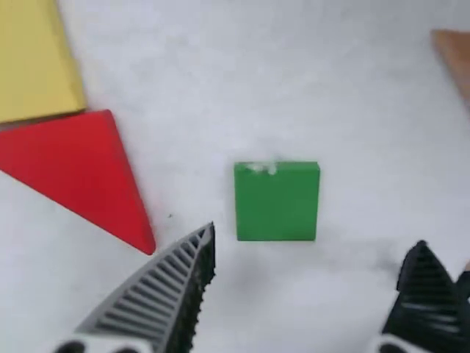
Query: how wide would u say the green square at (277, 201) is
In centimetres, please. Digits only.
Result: 3.5
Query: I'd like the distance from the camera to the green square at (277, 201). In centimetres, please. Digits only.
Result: 13.9
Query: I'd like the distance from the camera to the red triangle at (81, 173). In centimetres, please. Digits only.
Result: 14.2
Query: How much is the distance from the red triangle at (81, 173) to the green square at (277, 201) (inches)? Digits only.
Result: 3.3
